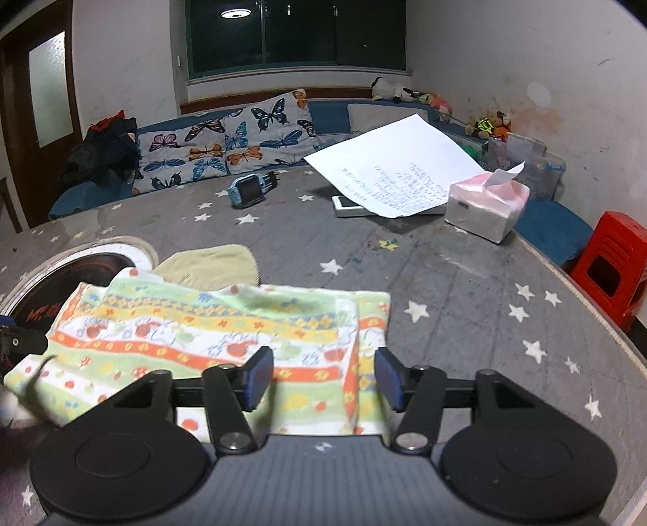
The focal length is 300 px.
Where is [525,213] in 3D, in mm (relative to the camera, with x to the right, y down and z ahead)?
(921, -300, 1123)

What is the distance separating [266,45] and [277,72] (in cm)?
37.6

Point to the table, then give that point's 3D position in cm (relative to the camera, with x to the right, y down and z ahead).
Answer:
(465, 291), at (13.4, 1.2, 26.2)

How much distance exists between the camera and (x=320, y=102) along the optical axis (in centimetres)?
177.9

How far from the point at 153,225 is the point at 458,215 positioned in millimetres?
431

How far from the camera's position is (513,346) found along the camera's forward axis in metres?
0.21

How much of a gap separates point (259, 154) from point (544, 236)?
1.59 m

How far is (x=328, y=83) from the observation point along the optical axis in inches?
86.98

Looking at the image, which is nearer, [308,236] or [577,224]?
[308,236]

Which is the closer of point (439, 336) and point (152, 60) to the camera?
point (439, 336)

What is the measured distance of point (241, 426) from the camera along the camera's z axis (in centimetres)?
6.1

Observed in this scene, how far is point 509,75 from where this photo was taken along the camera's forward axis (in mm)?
1322

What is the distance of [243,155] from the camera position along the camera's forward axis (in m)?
1.67

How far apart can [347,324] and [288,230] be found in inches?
7.35

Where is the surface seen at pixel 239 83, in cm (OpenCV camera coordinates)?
(-69.4, -162.7, 204.0)

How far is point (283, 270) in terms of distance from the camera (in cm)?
29.4

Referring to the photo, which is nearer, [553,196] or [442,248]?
[442,248]

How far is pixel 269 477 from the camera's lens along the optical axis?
45 mm
